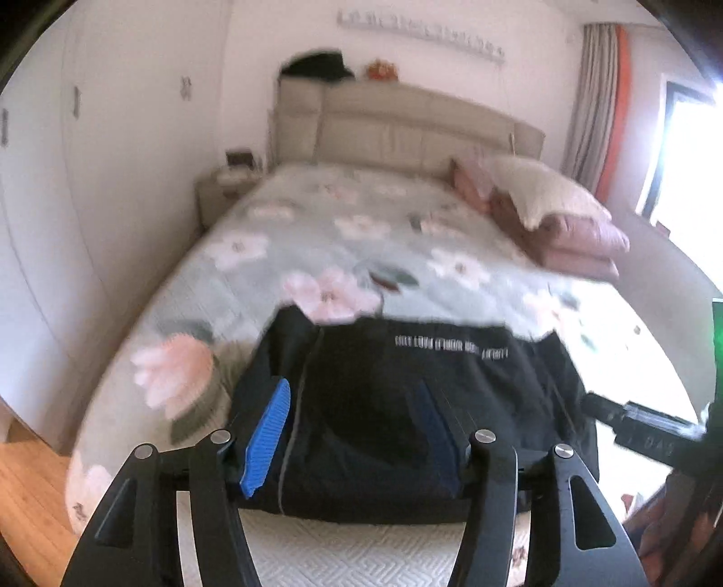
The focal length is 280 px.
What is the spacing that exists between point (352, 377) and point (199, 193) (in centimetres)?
179.5

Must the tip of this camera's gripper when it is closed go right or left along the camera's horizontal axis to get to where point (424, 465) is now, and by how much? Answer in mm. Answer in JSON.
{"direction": "right", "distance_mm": 69}

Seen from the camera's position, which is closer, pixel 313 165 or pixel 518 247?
pixel 518 247

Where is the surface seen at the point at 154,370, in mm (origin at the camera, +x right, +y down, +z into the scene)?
(-350, 109, 378)

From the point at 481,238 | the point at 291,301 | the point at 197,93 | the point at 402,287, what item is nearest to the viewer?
the point at 291,301

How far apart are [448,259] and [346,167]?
3.768 feet

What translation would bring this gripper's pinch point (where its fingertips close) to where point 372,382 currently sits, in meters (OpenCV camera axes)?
(0.018, 0.054, 0.189)

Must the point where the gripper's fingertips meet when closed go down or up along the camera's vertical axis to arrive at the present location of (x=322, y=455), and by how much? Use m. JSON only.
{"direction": "down", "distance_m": 0.121}

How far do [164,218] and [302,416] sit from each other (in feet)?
5.163

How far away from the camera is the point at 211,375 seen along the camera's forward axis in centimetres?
39.8

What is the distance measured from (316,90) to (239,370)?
1.719 metres

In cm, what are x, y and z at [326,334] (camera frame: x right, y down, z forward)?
(-4.6, 4.0, 40.2)

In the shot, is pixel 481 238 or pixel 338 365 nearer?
pixel 338 365

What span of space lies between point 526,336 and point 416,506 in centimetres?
51.3

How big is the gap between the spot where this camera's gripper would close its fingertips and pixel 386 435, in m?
0.181

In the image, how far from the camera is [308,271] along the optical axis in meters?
0.660

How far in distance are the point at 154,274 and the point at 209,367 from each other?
1.283m

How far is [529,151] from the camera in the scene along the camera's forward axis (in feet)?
5.011

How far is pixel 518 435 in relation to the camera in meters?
0.303

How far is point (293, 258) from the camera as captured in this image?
0.699m

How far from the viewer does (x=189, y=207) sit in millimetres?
1504

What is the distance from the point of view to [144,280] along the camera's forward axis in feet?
3.901

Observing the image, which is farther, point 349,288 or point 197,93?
point 197,93

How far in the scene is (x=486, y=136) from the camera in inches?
59.39

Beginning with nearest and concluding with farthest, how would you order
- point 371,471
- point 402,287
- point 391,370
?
point 371,471
point 391,370
point 402,287

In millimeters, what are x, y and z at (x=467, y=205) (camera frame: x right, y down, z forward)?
(586, -546, 1343)

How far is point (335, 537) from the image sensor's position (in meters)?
0.249
